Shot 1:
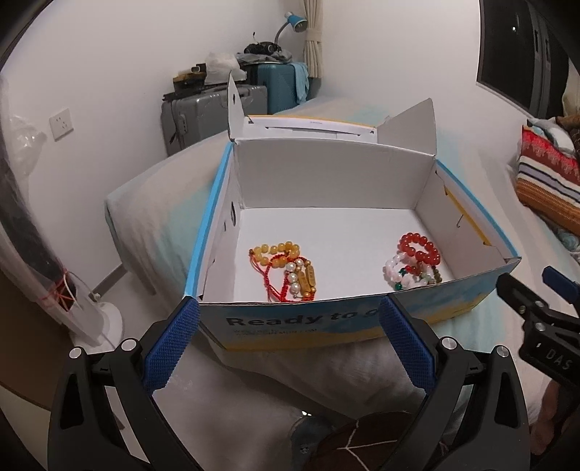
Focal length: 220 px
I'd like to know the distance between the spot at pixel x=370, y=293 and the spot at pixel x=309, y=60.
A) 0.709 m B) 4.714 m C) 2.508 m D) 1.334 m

D) 1.334 m

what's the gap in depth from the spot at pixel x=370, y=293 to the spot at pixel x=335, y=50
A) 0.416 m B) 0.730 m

B) 0.730 m

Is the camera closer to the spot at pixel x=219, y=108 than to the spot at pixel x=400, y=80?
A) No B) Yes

B) Yes

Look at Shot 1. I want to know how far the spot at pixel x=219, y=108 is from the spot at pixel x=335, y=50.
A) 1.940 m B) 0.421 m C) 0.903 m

C) 0.903 m

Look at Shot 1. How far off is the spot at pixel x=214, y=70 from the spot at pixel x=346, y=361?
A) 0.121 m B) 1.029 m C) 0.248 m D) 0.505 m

B) 1.029 m

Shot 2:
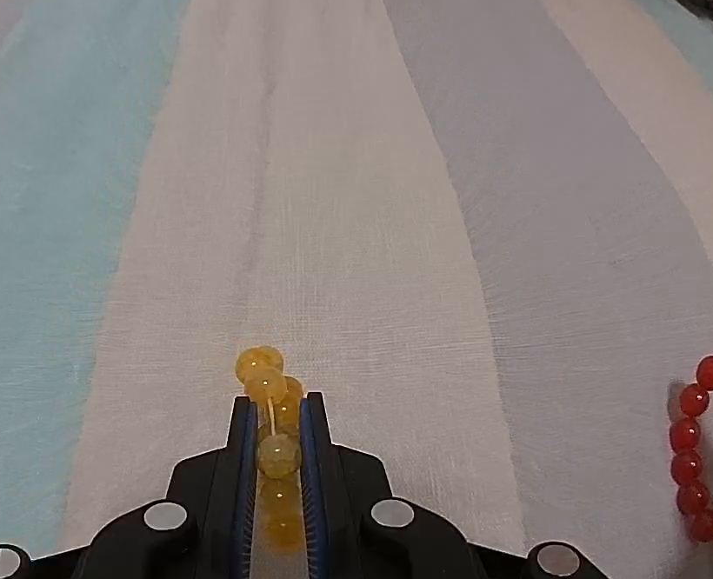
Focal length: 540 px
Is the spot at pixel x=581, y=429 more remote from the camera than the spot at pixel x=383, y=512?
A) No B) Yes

B) Yes

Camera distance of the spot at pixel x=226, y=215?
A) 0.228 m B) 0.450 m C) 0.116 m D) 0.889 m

A) 0.228 m

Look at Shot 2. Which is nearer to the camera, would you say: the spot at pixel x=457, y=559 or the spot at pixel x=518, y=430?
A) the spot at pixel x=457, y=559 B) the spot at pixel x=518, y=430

A) the spot at pixel x=457, y=559

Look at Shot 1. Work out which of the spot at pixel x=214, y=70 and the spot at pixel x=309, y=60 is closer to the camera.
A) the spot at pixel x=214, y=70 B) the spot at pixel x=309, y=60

A) the spot at pixel x=214, y=70

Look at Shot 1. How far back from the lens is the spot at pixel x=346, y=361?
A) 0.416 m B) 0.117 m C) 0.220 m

C) 0.220 m

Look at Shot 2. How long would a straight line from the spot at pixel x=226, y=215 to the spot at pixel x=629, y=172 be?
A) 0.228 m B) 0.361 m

A) 0.228 m

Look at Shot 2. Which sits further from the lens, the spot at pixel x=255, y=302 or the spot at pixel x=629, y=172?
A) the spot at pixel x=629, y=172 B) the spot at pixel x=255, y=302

A) the spot at pixel x=629, y=172

